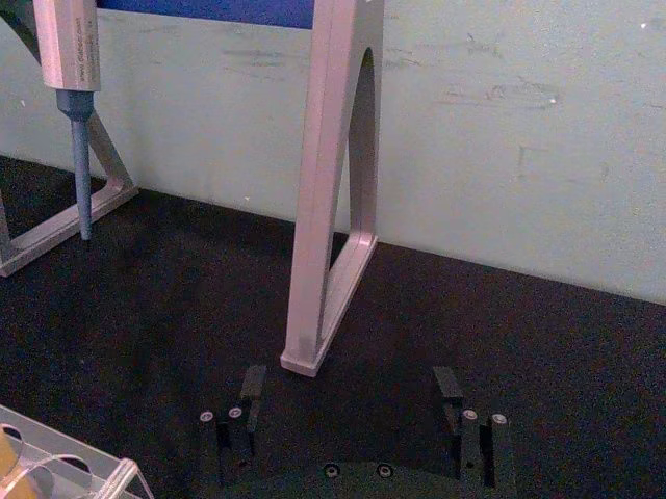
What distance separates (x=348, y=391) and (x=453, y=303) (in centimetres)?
12.3

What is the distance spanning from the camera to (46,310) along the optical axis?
0.317m

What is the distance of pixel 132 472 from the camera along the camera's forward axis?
0.505 ft

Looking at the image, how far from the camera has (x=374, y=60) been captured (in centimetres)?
23.9

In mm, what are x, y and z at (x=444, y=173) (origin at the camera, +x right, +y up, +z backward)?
(98, 66, -353)

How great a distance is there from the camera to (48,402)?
25.5cm

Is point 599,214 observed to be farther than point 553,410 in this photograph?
Yes

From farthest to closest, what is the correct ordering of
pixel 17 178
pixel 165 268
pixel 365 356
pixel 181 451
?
pixel 17 178 → pixel 165 268 → pixel 365 356 → pixel 181 451

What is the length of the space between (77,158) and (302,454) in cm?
22.9

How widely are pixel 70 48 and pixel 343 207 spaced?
9.68 inches

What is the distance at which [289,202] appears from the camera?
1.407 feet

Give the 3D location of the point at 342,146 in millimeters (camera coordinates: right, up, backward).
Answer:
(7, 56, -222)

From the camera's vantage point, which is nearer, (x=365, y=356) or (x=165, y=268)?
(x=365, y=356)

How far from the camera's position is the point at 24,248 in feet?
1.175

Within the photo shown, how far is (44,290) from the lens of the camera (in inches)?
13.16

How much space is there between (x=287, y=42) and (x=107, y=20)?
0.183m

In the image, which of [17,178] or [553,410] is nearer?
[553,410]

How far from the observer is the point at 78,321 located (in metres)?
0.309

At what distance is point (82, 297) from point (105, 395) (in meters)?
0.105

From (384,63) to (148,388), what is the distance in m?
0.293

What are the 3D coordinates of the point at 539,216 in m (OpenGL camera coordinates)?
(0.178, 0.028, -0.346)

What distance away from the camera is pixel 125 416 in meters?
0.249

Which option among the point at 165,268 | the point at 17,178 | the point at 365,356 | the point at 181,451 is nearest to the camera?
the point at 181,451
